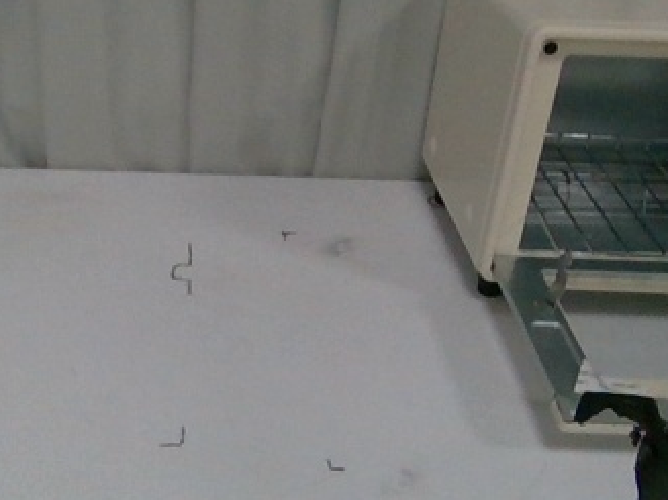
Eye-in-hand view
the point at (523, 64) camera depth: 50 cm
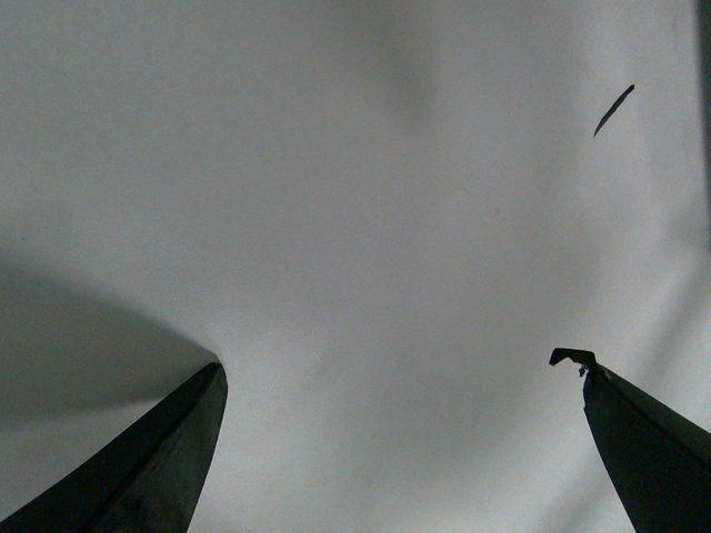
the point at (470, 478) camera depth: 18 cm
